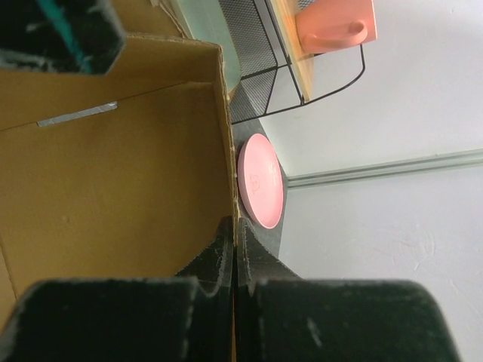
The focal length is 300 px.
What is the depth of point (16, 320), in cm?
3.1
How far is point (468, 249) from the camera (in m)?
0.575
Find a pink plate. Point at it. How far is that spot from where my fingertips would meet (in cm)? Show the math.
Where the fingertips would meet: at (236, 223), depth ≈ 14.9 cm
Pink plate: at (260, 185), depth ≈ 64.5 cm
Ahead = object depth - fingertip depth = 64.5 - 14.9 = 49.6 cm
Right of the fingertips ≈ 4.7 cm
Down from the fingertips ≈ -1.3 cm
Distance = √(ahead² + right² + down²) = √(49.6² + 4.7² + (-1.3)²) = 49.8 cm
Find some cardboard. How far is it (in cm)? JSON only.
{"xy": [123, 191], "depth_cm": 16.8}
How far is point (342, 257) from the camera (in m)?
0.675
